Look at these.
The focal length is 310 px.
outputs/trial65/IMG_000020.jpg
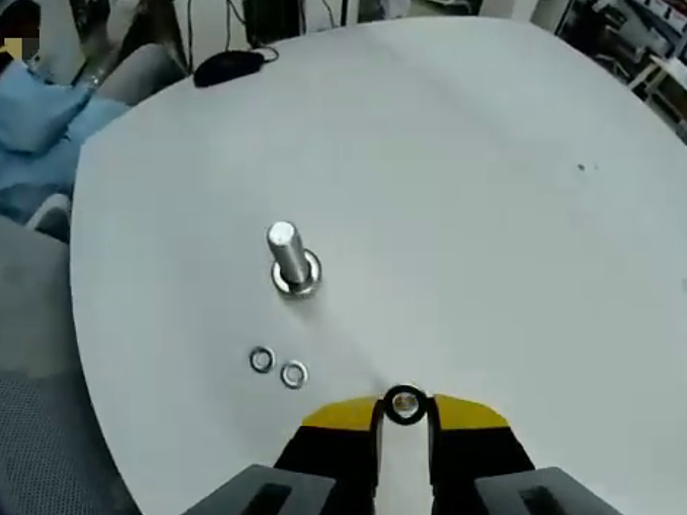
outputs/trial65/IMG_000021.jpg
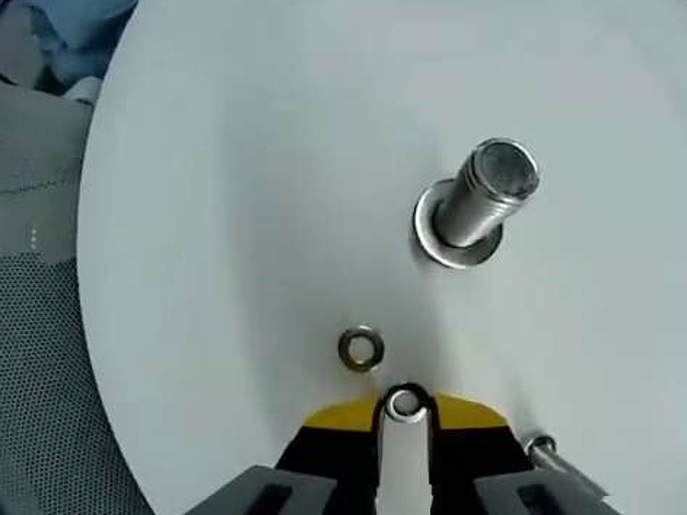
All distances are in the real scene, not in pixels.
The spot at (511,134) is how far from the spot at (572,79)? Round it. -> 0.08 meters.
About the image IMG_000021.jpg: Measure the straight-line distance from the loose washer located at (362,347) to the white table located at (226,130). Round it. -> 0.13 meters.
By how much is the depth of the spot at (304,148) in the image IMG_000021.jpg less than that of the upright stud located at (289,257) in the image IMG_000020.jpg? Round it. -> 0.04 meters.
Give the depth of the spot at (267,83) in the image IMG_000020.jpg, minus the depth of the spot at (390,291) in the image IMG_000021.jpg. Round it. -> 0.24 meters.
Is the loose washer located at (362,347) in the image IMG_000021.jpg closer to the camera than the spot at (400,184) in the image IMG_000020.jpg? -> Yes.
